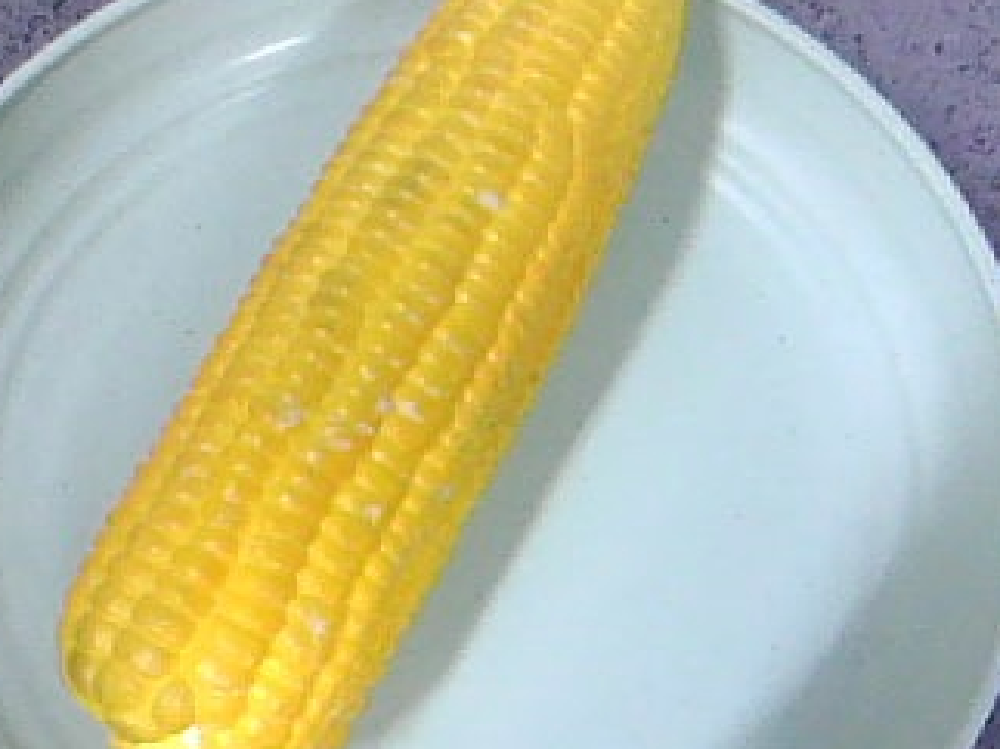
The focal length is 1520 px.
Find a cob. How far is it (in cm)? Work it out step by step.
Location: (258, 574)
Edge pixels: (289, 226), (543, 374)
Span in the image = sqrt((543 - 289)^2 + (374 - 226)^2) = 294 px
Actual span ≈ 4.5 cm
Depth = focal length * actual span / span in the image = 1520 * 4.5 / 294 = 23.3 cm
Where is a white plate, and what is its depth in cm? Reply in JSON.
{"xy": [719, 623], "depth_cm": 25.7}
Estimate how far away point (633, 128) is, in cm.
24.4
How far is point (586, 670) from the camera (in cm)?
25.5
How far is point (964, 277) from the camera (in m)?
0.257
